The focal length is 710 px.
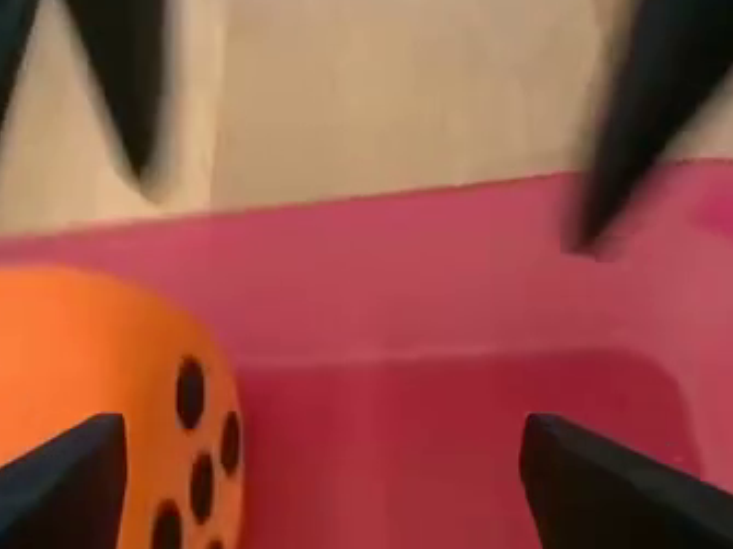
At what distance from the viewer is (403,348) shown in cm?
21.6

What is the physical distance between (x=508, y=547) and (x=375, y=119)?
6.23 inches

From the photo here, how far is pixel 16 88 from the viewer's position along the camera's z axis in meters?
0.332

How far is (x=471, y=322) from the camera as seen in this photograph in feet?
0.710

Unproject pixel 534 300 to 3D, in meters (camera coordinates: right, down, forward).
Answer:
(0.048, 0.008, 0.215)

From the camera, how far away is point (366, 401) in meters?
0.209

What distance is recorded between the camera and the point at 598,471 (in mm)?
90

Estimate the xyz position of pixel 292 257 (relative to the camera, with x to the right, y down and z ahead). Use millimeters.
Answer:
(-23, -5, 216)

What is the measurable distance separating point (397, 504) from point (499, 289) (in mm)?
69

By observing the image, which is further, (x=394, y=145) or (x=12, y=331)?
(x=394, y=145)

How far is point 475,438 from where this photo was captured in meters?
0.199

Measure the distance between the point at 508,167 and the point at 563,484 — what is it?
0.162 meters

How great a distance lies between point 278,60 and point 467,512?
0.203 metres

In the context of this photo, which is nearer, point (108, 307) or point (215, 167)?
point (108, 307)

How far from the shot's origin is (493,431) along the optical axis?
19.9 cm

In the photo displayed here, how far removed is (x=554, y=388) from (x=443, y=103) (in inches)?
4.51

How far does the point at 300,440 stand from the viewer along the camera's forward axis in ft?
0.672

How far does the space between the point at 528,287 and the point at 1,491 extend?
0.169 meters

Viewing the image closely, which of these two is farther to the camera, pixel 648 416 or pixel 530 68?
pixel 530 68

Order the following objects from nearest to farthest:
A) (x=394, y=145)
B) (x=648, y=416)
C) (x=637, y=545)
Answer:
(x=637, y=545) < (x=648, y=416) < (x=394, y=145)

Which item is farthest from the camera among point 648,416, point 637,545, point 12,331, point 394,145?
point 394,145

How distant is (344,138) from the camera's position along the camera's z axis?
0.270 metres

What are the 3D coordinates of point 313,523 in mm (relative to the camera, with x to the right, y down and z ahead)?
(-14, 68, 191)
